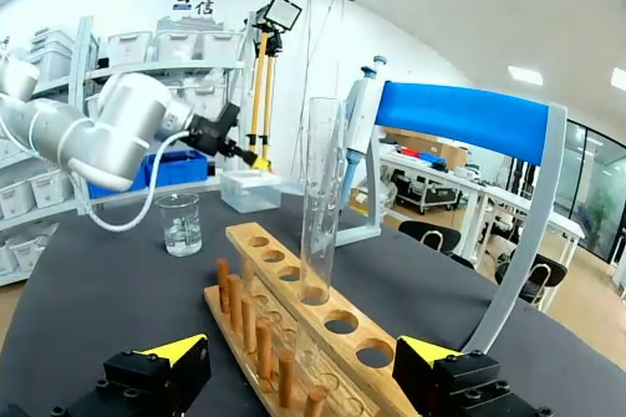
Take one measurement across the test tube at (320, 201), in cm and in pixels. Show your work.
Actual span ≈ 1.9 cm
Endpoints: (303, 200), (338, 202)
Apparent span = √((338 − 303)² + (202 − 200)²) = 35 px
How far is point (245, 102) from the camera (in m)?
1.59
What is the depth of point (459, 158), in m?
2.94
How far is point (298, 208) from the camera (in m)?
0.58
